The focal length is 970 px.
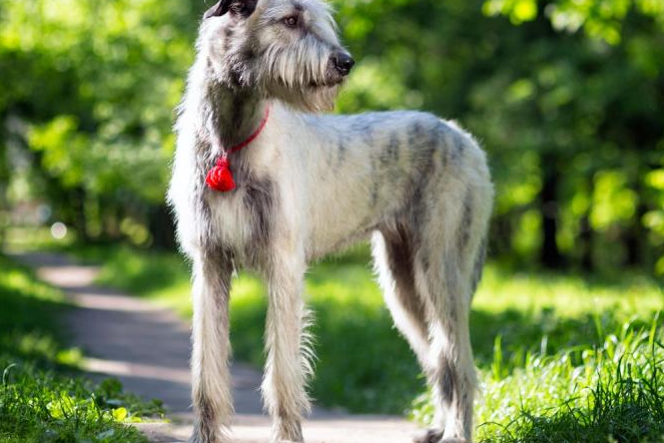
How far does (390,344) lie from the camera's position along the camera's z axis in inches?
389

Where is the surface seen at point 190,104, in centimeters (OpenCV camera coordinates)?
(-79, -65, 542)

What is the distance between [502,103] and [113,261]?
10.5 m

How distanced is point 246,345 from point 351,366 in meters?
2.07

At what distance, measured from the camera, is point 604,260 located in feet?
131

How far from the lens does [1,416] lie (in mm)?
4897

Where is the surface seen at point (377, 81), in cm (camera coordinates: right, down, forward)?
(86, -266, 1840)

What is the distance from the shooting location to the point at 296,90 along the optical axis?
5.06 m

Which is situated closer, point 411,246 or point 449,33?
point 411,246

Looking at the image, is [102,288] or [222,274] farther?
[102,288]

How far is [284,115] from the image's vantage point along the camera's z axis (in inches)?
212

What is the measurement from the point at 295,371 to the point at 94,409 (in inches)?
45.4

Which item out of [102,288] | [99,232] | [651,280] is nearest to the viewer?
[651,280]

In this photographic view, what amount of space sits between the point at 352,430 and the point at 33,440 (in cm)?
278

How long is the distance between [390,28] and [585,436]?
1652cm

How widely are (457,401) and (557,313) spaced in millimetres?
3259

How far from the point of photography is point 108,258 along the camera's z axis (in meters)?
27.0

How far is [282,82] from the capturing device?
503 cm

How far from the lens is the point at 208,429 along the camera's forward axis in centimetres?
516

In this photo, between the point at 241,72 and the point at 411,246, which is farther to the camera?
the point at 411,246

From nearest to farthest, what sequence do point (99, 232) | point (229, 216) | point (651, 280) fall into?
point (229, 216), point (651, 280), point (99, 232)

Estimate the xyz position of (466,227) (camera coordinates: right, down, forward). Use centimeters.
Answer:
(85, 3, 615)

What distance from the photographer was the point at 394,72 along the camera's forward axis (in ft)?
64.1
